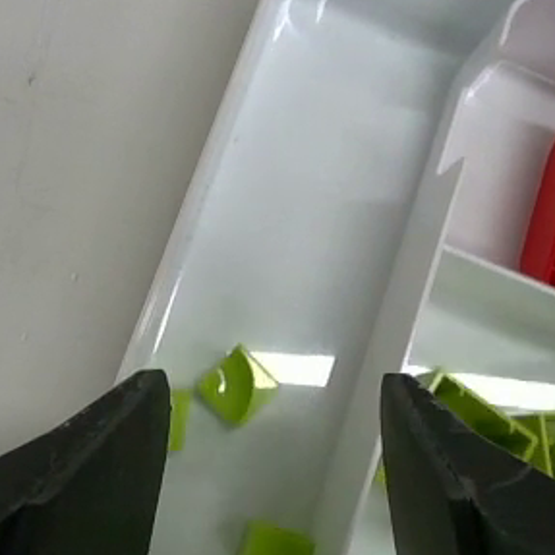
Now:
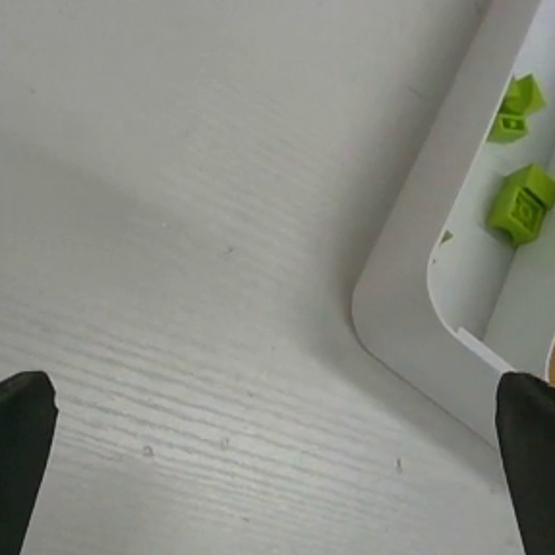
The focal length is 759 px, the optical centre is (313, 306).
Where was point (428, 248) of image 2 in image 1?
out of view
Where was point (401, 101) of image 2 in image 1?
hidden
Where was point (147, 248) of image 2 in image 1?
out of view
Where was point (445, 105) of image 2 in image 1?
hidden
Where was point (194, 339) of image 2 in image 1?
out of view
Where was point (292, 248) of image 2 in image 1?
out of view
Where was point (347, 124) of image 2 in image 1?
out of view
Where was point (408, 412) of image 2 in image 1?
out of view
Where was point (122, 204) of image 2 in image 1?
out of view
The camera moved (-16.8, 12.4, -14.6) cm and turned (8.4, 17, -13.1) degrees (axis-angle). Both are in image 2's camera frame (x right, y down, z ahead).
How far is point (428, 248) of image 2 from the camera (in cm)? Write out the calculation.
Match in image 1: out of view, so can't triangulate
Depth ≈ 23.4 cm
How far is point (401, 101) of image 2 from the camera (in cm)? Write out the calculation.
Match in image 1: hidden, so can't triangulate
Depth ≈ 29.8 cm
